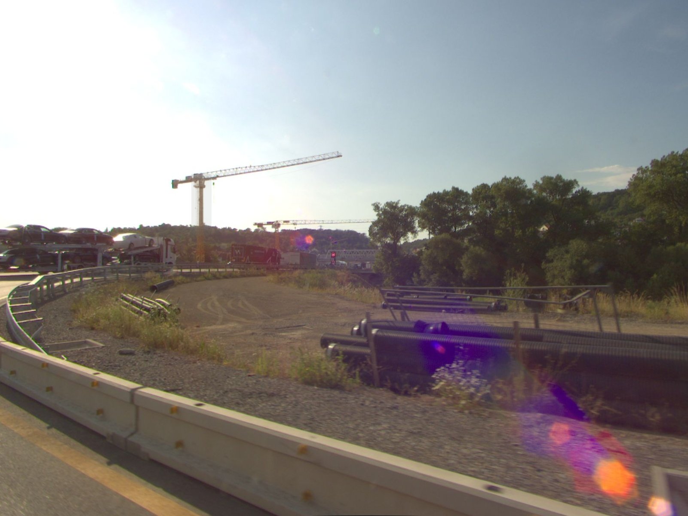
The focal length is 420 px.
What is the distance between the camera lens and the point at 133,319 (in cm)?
1252

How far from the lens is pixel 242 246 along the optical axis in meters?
70.3

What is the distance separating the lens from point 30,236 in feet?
110

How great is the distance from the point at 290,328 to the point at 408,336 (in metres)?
9.23

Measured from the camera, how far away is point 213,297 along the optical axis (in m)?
26.2

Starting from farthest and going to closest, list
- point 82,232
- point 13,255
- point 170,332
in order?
point 82,232 → point 13,255 → point 170,332

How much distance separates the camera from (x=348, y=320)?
672 inches

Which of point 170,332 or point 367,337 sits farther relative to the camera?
point 170,332

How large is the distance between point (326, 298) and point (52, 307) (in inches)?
610

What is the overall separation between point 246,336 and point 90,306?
17.6 ft

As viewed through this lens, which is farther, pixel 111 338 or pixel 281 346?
pixel 281 346

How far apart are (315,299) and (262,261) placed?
5130 centimetres

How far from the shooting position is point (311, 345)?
37.5 ft

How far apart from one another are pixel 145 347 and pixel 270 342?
12.0 ft

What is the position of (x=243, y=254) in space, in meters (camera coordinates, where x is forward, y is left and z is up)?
(70.28, 16.53, 0.53)

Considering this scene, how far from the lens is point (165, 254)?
1960 inches

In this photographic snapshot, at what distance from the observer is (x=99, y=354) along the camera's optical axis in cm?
781

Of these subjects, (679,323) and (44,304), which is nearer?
(679,323)

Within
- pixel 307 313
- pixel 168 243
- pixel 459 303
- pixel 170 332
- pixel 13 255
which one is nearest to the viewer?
pixel 170 332

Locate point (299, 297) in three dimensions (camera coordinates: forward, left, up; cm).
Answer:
(2804, 293, -250)

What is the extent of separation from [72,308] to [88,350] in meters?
9.07

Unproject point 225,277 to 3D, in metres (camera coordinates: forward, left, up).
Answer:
(48.14, 13.28, -2.15)

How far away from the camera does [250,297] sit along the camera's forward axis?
87.2ft
